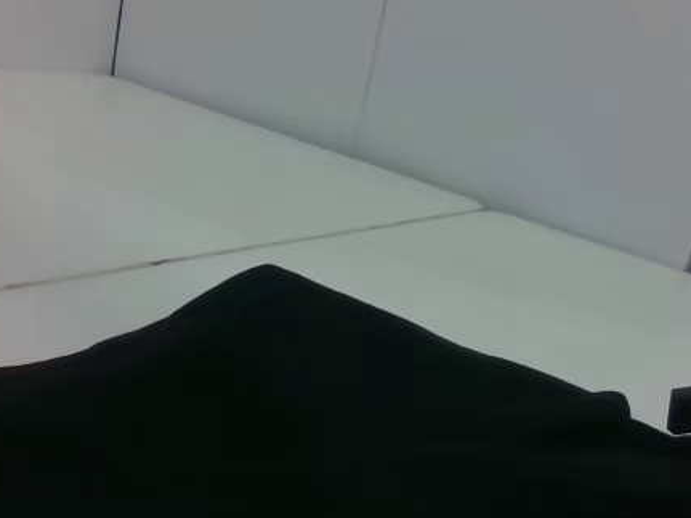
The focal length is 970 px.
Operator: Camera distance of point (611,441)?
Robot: approx. 45.6 centimeters
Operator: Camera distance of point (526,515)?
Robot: approx. 38.7 centimeters
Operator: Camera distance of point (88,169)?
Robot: approx. 78.5 centimeters
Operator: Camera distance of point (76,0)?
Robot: approx. 117.3 centimeters
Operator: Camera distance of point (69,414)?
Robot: approx. 37.9 centimeters
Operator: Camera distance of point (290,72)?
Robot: approx. 111.2 centimeters
